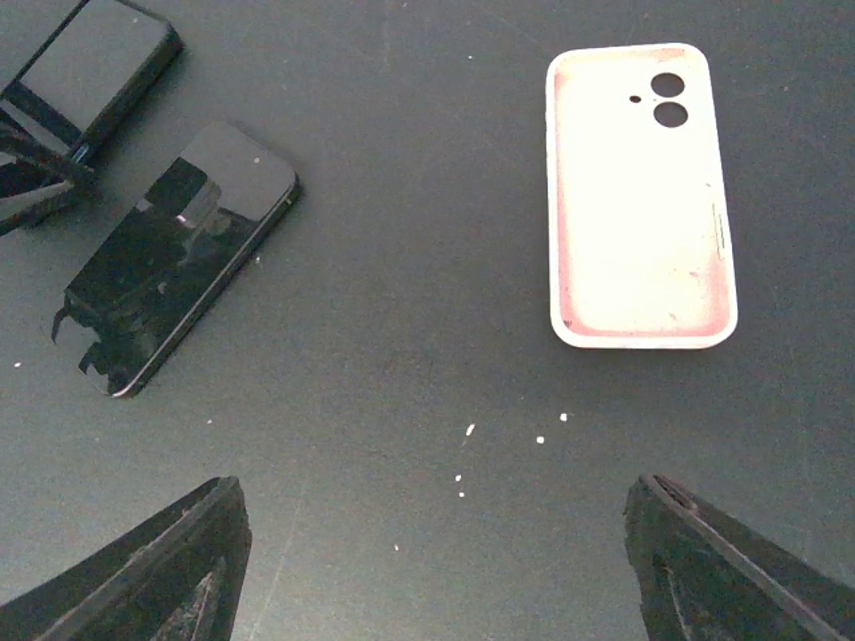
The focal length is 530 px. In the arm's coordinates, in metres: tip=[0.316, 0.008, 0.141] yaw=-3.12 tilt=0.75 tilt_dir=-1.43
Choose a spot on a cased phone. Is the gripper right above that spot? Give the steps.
Cased phone: at (82, 83)
Going straight down, the gripper lands at: (469, 490)
Offset right in the image ≈ -0.221 m
Offset up in the image ≈ 0.226 m
Image right, in the arm's axes = (cos(yaw), sin(yaw)) = (cos(-3.12), sin(-3.12)) = (-1.000, -0.022)
Image up, in the arm's axes = (-sin(yaw), cos(yaw)) = (0.022, -1.000)
Move = offset right · image right + offset up · image up = -0.221 · (-1.000, -0.022) + 0.226 · (0.022, -1.000) = (0.226, -0.221) m
Target = tip + move = (0.316, 0.008) + (0.226, -0.221) = (0.542, -0.213) m
Length of the move = √(0.226² + (-0.221)²) = 0.316 m
Lined up (within 0.02 m)? 0.316 ≥ 0.02, so no
